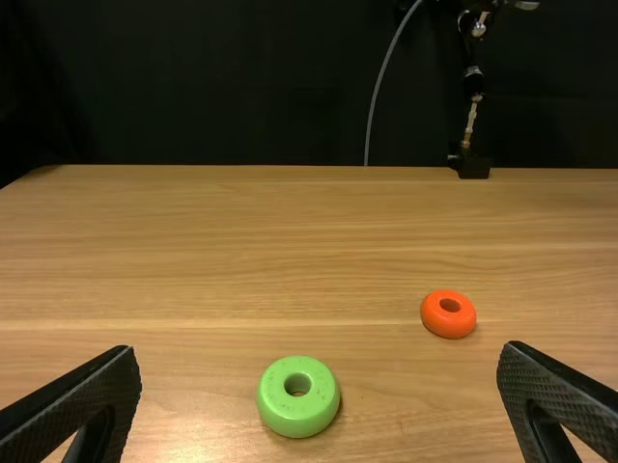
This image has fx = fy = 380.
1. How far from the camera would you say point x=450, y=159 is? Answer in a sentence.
Looking through the camera, point x=450, y=159 is about 59.7 cm away.
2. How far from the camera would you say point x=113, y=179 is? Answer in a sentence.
Looking through the camera, point x=113, y=179 is about 54.8 cm away.
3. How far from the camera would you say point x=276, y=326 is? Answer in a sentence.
Looking through the camera, point x=276, y=326 is about 30.5 cm away.
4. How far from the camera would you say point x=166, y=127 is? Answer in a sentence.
Looking through the camera, point x=166, y=127 is about 66.6 cm away.
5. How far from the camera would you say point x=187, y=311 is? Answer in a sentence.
Looking through the camera, point x=187, y=311 is about 31.9 cm away.
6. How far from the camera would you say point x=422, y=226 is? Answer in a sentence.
Looking through the camera, point x=422, y=226 is about 45.3 cm away.
